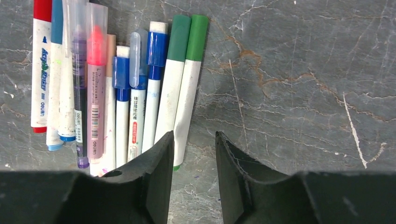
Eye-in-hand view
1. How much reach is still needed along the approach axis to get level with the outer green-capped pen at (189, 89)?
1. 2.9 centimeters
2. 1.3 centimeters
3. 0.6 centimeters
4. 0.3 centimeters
1
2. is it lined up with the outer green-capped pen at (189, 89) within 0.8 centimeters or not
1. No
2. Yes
1
